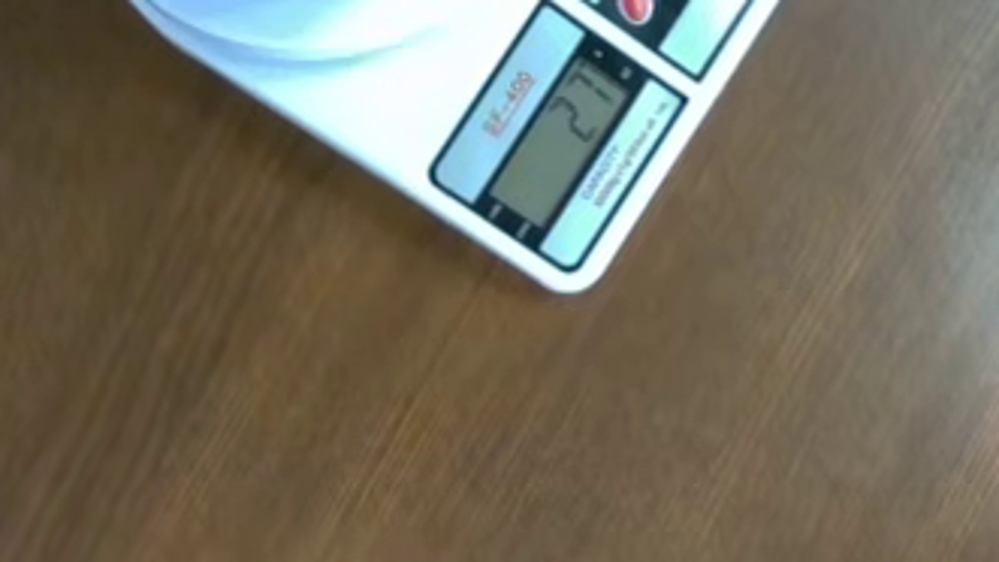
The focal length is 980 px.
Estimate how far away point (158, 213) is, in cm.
32.2
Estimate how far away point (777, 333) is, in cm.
32.4
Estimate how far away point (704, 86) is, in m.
0.313
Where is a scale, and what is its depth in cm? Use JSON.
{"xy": [508, 61], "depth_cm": 30.4}
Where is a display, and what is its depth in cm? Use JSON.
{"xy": [577, 119], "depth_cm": 30.8}
